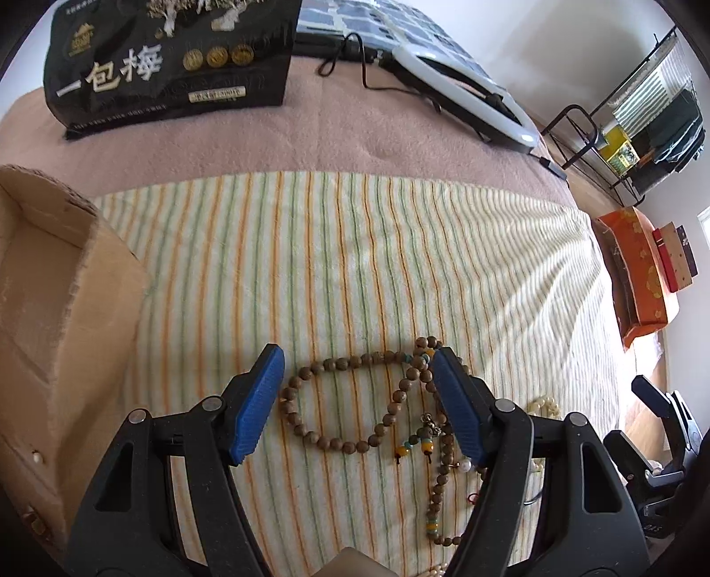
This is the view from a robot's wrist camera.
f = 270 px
The depth of pixel [455, 338] is 15.7 cm.
Comparing how far pixel [580, 208] and pixel [483, 375] are from the camera, the nearer is pixel [483, 375].
When pixel [210, 368] and pixel [449, 327] are compared by distance to the camera, the closer is pixel [210, 368].
